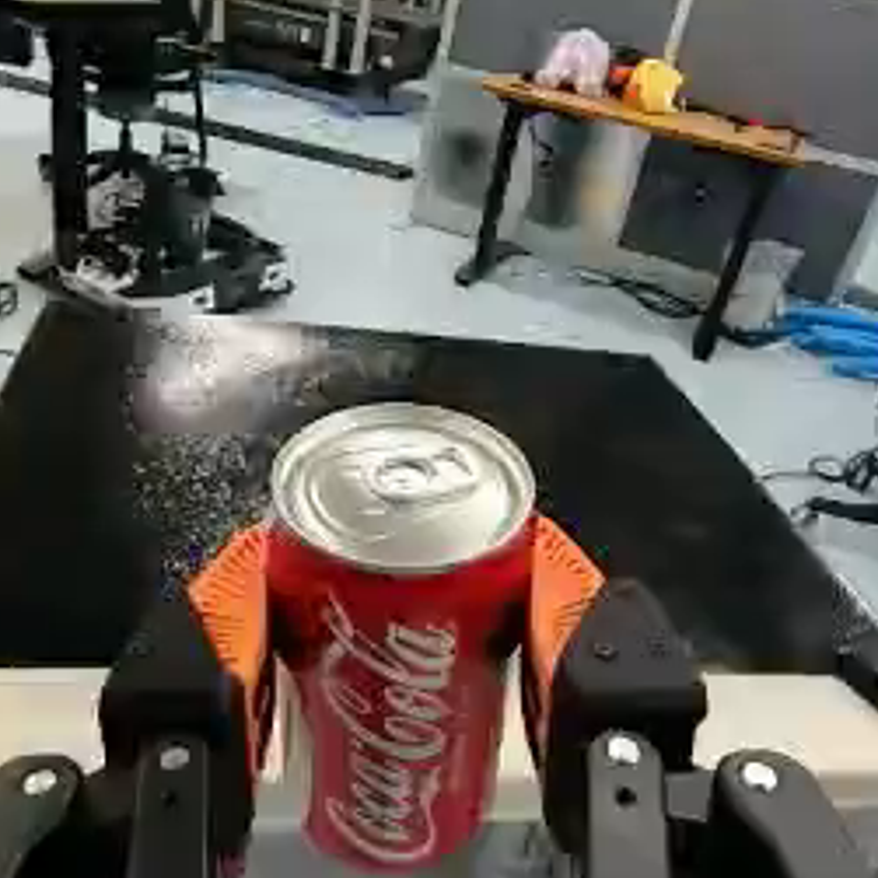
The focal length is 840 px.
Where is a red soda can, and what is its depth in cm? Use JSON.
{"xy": [400, 498], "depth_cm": 17.2}
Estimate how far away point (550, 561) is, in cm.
17.3
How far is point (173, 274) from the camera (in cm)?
232.9
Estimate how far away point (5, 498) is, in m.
0.399
